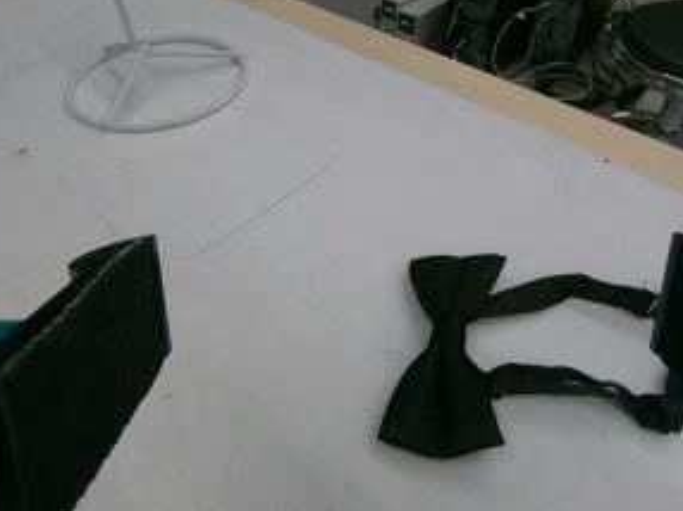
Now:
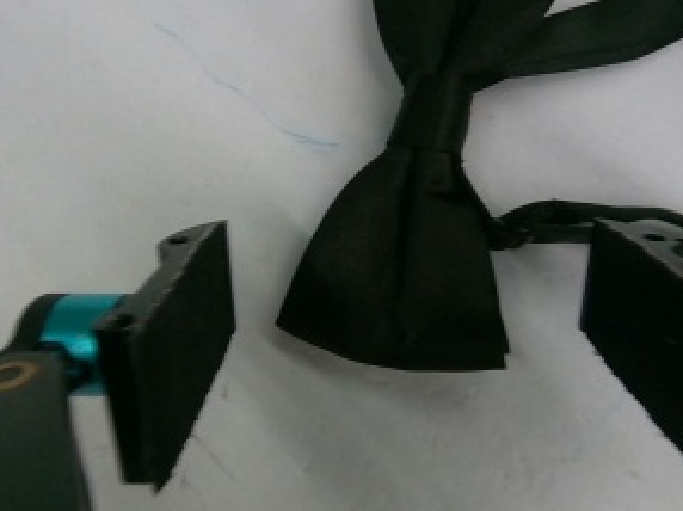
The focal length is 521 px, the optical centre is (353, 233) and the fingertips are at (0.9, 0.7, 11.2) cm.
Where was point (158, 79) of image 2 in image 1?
[307, 325]
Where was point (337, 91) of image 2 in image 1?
[398, 328]
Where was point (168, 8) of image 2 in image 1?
[312, 294]
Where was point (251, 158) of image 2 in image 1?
[356, 359]
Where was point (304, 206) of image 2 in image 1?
[386, 381]
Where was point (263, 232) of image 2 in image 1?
[364, 395]
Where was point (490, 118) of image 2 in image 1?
[476, 338]
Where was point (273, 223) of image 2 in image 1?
[369, 390]
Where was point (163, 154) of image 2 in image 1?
[309, 358]
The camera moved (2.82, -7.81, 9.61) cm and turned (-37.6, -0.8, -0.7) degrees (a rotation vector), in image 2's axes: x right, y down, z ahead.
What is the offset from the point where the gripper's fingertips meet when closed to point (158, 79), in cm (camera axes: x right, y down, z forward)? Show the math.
In image 1: (307, 325)
Lens distortion: small
Without the rotation = (307, 325) rotated by (37.6, 0.8, 0.7) degrees = (311, -40)
Shift in x = 311 - 158 = 153 px
Pixels from centre = 311 - 353 = -42 px
Depth = (focal length * move right - pixels from centre * move ahead) / shift = (521 * 2.82 - (-42) * 9.61) / 153 = (1469.22 - (-403.62)) / 153 = 1872.84 / 153 = 12.2 cm
Right of the camera = (x - centre x) * depth / focal length = (158 - 353) * 12.2 / 521 = -4.6 cm
Down from the camera = (y - centre y) * depth / focal length = (79 - 233) * 12.2 / 521 = -3.6 cm
From the fingertips = (right, down, depth) - fingertips = (-4.6, -3.6, 12.2) - (0.9, 0.7, 11.2) = (-5.5, -4.3, 1.0) cm
Would closing now pinch that exact spot? no
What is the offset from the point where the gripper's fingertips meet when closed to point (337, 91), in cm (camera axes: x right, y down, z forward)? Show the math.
In image 1: (398, 328)
Lens distortion: small
Without the rotation = (398, 328) rotated by (37.6, 0.8, 0.7) degrees = (412, -35)
Shift in y = -35 - 91 = -126 px
Pixels from centre = -35 - 233 = -268 px
Depth = (focal length * move down - pixels from centre * move ahead) / shift = (521 * (-7.81) - (-268) * 9.61) / (-126) = (-4069.01 - (-2575.48)) / (-126) = -1493.53 / (-126) = 11.9 cm
Right of the camera = (x - centre x) * depth / focal length = (337 - 353) * 11.9 / 521 = -0.4 cm
Down from the camera = (y - centre y) * depth / focal length = (91 - 233) * 11.9 / 521 = -3.2 cm
From the fingertips = (right, down, depth) - fingertips = (-0.4, -3.2, 11.9) - (0.9, 0.7, 11.2) = (-1.3, -3.9, 0.7) cm
Would closing now pinch that exact spot? no
